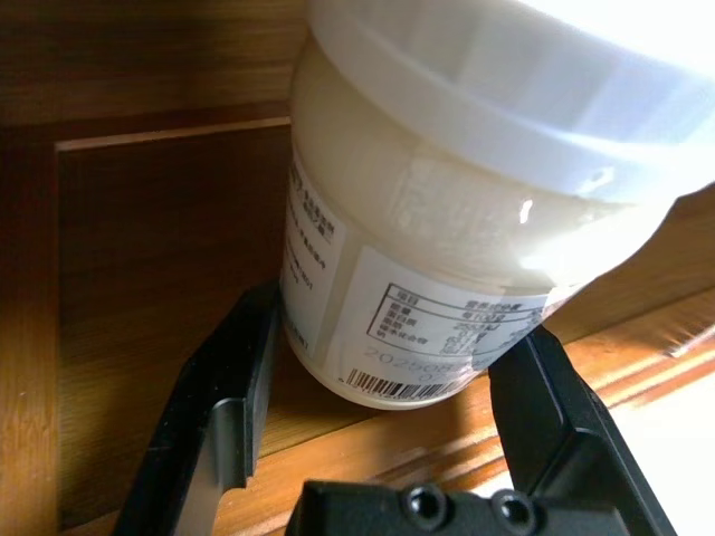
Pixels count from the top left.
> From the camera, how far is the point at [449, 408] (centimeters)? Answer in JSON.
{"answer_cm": 10.9}
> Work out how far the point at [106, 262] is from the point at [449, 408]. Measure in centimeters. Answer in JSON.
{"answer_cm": 10.0}
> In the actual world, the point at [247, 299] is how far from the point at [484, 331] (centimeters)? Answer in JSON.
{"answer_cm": 4.7}
